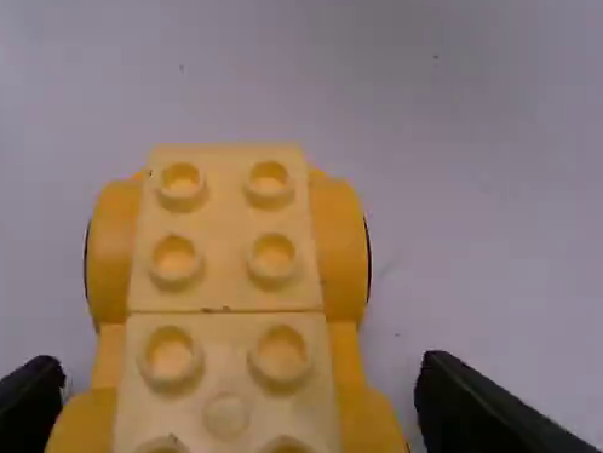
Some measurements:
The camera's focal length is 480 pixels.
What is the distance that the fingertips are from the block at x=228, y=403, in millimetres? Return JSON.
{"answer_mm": 29}

